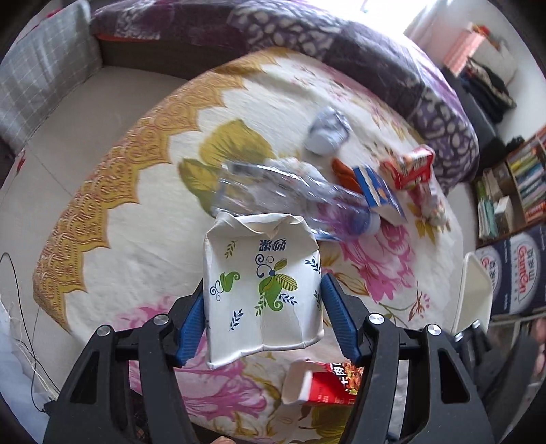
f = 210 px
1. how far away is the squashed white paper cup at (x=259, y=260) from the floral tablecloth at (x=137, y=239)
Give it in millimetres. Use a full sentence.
As the crow flies, the floral tablecloth at (x=137, y=239) to the squashed white paper cup at (x=259, y=260) is 155 mm.
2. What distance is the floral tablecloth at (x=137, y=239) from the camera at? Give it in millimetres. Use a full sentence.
The depth of the floral tablecloth at (x=137, y=239) is 190 mm.
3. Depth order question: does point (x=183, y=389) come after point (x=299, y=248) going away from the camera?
Yes
